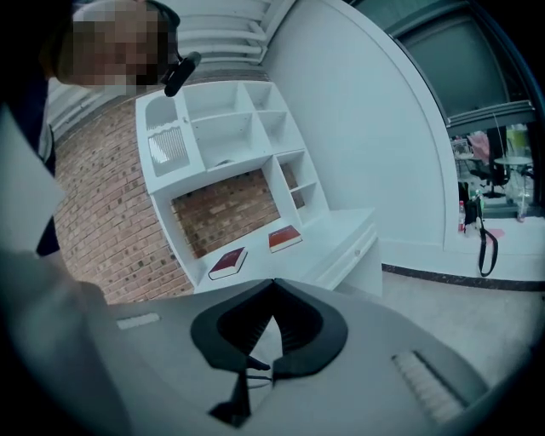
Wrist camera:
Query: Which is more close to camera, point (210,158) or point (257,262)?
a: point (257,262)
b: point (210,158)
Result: a
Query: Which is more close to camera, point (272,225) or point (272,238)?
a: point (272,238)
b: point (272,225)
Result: a
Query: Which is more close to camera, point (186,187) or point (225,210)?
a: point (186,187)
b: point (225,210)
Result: a
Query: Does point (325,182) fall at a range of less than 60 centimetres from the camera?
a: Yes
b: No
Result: b
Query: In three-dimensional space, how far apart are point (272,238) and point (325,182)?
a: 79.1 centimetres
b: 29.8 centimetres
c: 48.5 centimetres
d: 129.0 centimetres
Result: a
